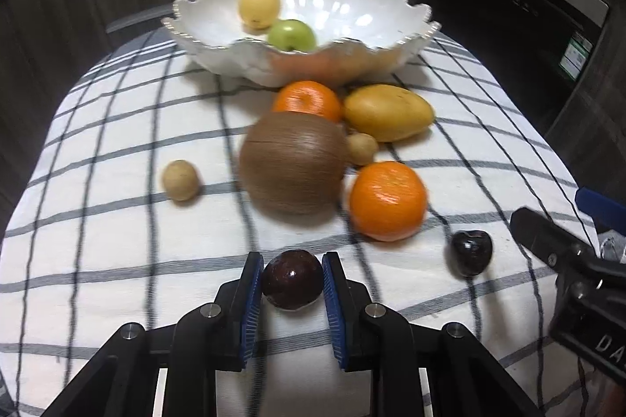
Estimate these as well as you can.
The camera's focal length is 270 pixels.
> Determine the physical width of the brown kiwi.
I'd say 5.5 centimetres.
